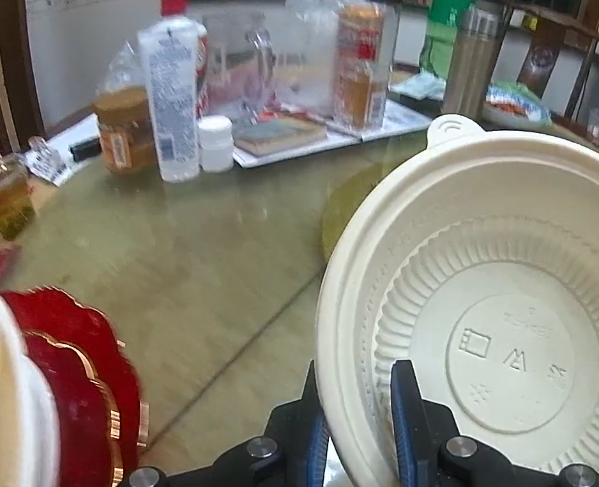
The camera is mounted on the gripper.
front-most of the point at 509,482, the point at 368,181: The point at 509,482
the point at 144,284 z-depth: 31.8 centimeters
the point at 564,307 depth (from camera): 13.0 centimeters
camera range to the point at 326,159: 46.8 centimeters
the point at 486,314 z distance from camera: 13.4 centimeters
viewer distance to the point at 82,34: 134.6 centimeters
